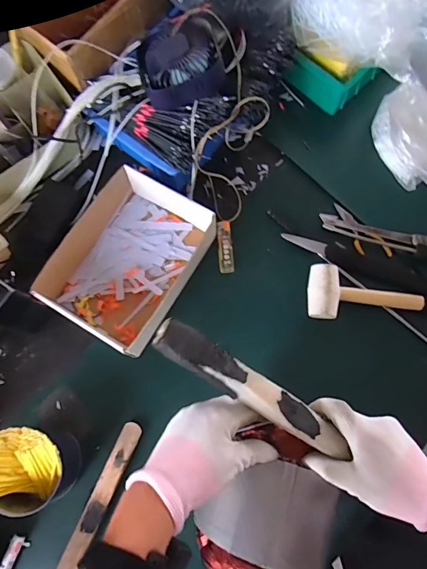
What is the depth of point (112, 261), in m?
0.556
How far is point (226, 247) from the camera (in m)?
0.619
